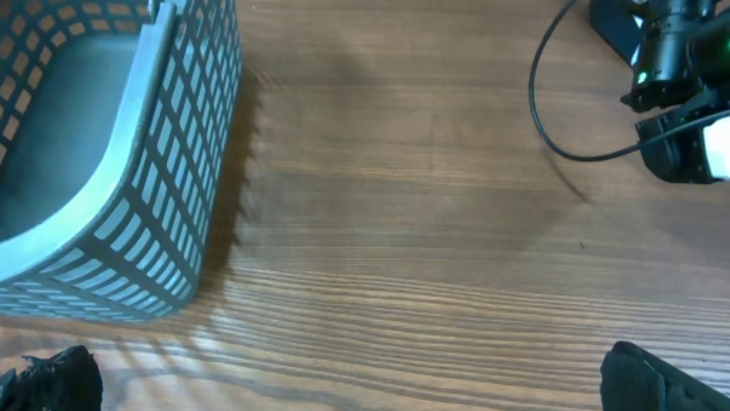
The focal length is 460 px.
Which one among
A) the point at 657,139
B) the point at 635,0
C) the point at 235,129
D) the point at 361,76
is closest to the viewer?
the point at 657,139

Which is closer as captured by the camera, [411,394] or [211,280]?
[411,394]

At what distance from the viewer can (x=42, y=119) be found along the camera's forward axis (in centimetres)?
54.0

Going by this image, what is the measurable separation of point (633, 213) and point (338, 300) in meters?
0.35

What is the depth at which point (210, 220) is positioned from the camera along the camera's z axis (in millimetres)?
466

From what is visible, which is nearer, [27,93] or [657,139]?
[657,139]

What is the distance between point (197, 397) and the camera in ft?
1.41

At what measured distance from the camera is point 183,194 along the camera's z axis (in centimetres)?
35.9

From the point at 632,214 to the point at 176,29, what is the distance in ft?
1.66

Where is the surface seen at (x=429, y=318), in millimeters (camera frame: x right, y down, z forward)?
(66, 115, 469)

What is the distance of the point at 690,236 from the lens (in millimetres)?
522

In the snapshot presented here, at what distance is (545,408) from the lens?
0.43 meters

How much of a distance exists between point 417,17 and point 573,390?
0.51 metres

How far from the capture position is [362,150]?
0.56 m

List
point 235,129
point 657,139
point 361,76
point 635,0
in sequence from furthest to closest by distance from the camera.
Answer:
point 361,76
point 235,129
point 635,0
point 657,139

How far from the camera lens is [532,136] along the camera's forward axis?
0.58m

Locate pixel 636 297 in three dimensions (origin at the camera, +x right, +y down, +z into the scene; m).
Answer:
(0.287, 0.097, 0.487)

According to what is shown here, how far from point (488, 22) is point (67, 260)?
0.61 metres

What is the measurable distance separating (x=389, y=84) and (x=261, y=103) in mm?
167

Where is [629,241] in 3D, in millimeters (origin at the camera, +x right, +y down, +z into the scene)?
(296, 41, 516)

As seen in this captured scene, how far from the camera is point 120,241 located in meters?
0.27

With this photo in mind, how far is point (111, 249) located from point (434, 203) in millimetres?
348

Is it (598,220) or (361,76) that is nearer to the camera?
(598,220)
